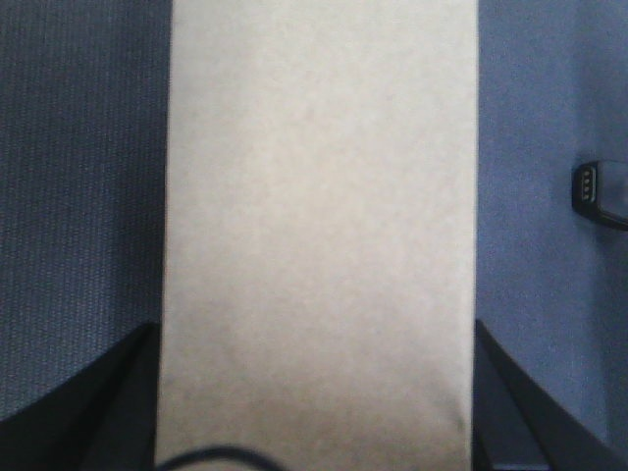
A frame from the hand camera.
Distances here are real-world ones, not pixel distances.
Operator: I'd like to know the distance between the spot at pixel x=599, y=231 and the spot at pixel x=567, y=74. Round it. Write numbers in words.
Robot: Thirteen centimetres.
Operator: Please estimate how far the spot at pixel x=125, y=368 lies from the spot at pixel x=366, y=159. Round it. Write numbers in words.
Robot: Six centimetres.
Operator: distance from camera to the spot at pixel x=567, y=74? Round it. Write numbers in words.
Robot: Thirty-eight centimetres.
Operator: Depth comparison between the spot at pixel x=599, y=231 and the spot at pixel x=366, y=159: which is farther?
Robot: The spot at pixel x=599, y=231.
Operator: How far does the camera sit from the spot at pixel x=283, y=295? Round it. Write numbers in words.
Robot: Eight centimetres.
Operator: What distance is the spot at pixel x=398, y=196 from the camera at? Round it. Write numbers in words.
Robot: Eight centimetres.
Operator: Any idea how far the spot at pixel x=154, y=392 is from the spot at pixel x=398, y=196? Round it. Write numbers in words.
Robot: Five centimetres.
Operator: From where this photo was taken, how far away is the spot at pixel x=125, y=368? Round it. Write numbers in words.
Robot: Nine centimetres.
